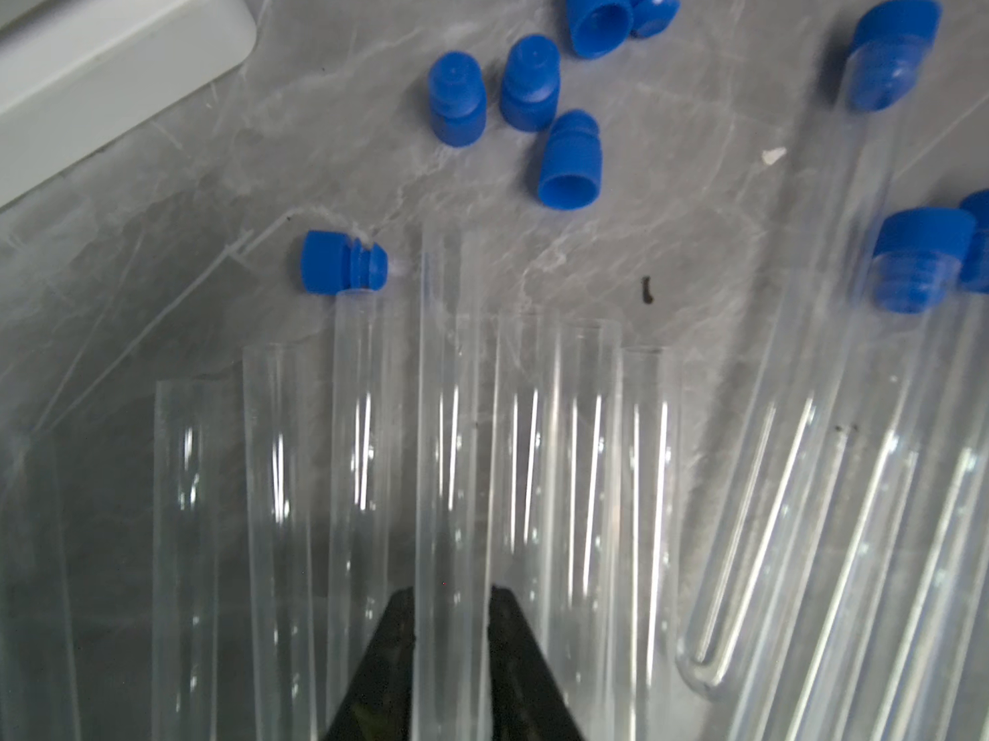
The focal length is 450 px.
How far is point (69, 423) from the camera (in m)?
0.13
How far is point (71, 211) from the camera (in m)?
0.14
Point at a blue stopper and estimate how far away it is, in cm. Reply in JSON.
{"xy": [530, 80], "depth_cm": 11.0}
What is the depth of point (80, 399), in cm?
13.1
